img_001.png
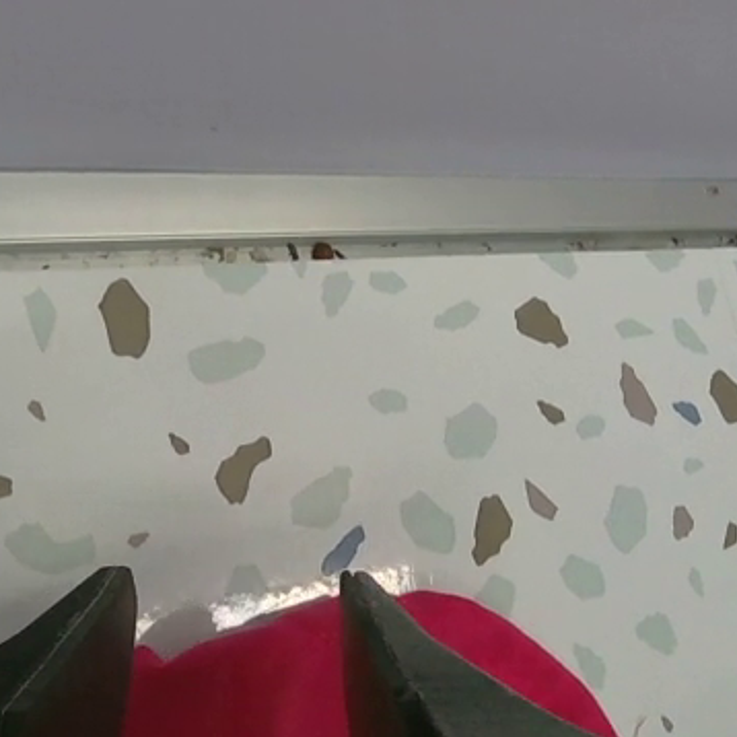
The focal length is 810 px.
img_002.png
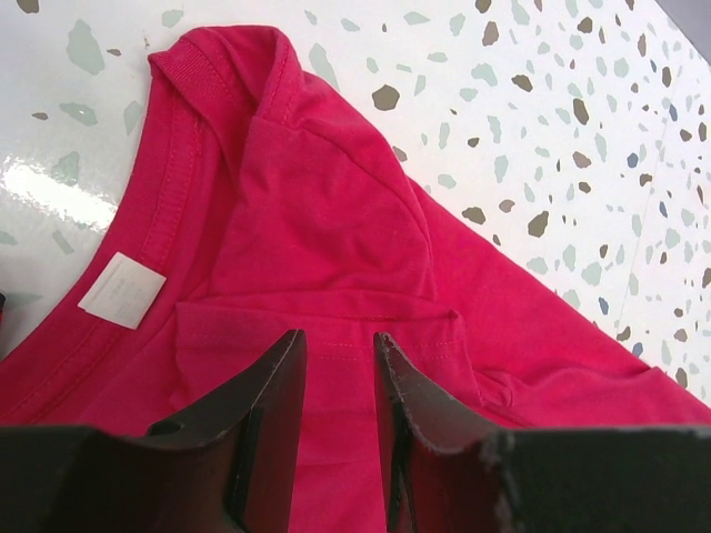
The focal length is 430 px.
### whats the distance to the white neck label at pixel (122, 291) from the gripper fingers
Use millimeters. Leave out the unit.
90

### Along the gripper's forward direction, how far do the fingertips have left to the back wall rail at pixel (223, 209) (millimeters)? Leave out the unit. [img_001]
122

